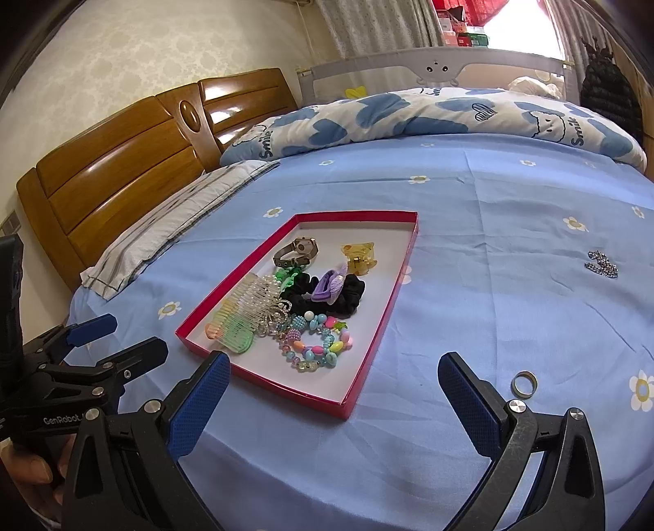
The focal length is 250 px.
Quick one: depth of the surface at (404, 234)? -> That's 34.1 cm.
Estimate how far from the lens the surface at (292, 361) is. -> Approximately 21.8 cm.
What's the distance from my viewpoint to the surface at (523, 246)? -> 25.9 cm.
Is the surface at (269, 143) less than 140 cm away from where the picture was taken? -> yes
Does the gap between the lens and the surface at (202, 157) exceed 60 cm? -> yes
